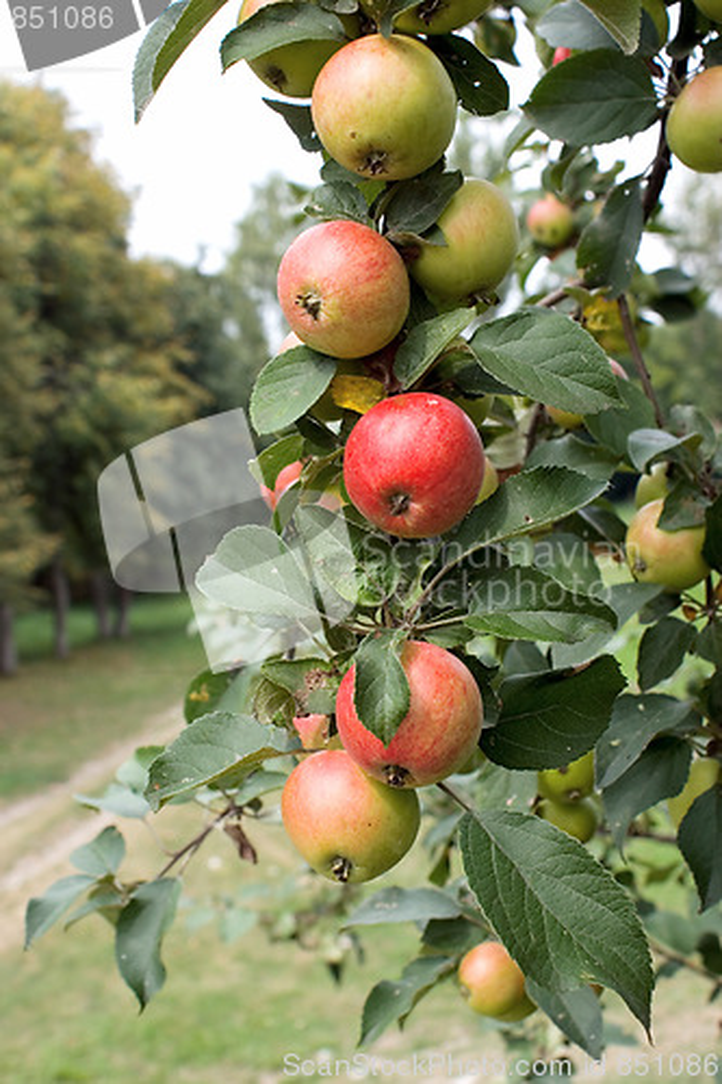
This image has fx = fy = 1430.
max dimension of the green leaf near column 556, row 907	125 mm.
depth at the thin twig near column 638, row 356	977 mm.
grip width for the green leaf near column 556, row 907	57 mm.
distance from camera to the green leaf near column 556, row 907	644 mm.
